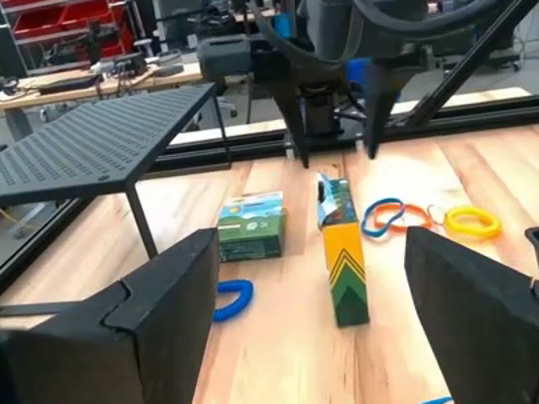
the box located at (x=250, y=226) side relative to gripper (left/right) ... left
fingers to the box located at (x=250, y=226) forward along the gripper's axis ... 0.318 m
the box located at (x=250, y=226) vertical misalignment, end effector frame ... 0.153 m down
